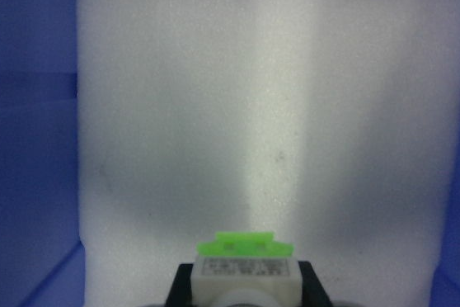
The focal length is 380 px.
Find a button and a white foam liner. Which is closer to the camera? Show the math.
Button: pixel (243, 276), depth ~ 13.4 cm
White foam liner: pixel (260, 110), depth ~ 19.2 cm
Comparison: 13.4 < 19.2
Closer: button
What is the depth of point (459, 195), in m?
0.19
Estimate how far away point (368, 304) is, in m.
0.21
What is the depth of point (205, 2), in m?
0.18
